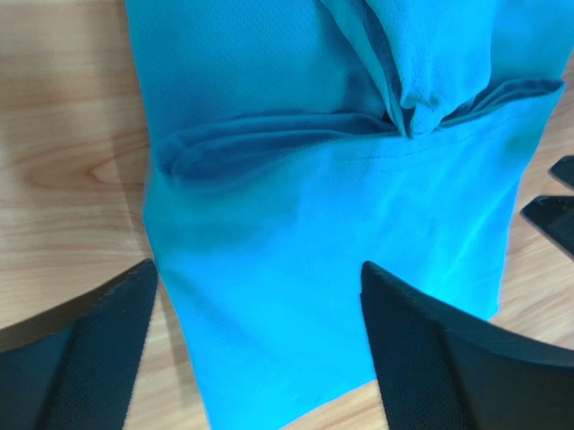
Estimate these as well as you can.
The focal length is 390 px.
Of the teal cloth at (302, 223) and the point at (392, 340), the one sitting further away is the teal cloth at (302, 223).
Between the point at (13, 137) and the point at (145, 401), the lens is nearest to the point at (13, 137).
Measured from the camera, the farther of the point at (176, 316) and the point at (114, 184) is the point at (176, 316).
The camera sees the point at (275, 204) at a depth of seventeen centimetres.
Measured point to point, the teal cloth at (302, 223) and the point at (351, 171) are three centimetres apart.
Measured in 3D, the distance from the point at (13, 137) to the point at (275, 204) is ten centimetres.
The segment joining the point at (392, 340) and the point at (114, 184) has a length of eleven centimetres.
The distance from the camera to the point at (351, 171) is eighteen centimetres.
